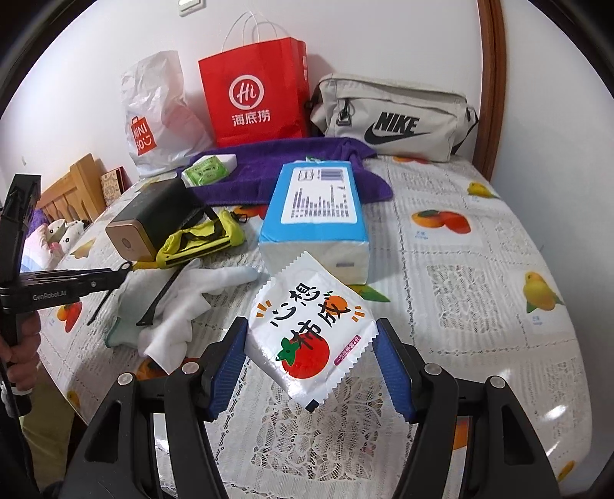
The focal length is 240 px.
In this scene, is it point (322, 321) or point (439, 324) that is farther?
point (439, 324)

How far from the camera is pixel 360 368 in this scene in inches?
6.17

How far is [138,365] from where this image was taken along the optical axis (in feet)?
0.524

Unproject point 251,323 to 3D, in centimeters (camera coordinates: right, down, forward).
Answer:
(-2.9, 2.9, 10.6)

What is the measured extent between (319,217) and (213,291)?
115 mm

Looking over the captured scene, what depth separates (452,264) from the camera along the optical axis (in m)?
0.222

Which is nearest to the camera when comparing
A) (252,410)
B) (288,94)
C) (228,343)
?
(228,343)

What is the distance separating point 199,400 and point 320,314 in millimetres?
66

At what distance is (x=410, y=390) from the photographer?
0.215 ft

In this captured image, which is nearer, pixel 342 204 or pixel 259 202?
pixel 342 204

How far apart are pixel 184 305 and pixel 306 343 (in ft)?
0.406

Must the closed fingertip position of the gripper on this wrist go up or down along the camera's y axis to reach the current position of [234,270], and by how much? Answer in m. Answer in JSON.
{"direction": "up", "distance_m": 0.029}

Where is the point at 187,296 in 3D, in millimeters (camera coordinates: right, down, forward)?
(-104, 29, 178)

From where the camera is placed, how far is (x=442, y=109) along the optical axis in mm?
370

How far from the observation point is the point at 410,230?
0.268 metres

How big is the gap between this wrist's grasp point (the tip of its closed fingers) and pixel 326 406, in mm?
62

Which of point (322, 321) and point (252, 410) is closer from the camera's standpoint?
point (322, 321)

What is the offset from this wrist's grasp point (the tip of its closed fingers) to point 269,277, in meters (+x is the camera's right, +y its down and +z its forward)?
(-0.043, -0.021, 0.100)

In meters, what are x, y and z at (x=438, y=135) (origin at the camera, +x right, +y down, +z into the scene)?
(0.267, -0.267, 0.396)

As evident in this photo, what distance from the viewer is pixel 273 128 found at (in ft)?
1.529

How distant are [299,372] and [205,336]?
5.06 inches

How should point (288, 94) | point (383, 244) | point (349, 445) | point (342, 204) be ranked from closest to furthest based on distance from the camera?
point (349, 445), point (342, 204), point (383, 244), point (288, 94)

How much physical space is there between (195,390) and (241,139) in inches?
22.21

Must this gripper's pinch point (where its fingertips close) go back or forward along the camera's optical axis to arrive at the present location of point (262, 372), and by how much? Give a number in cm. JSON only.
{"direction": "forward", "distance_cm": 3.1}

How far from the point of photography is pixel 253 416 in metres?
0.135

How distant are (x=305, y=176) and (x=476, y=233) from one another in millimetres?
230

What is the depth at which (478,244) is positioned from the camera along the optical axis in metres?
0.241
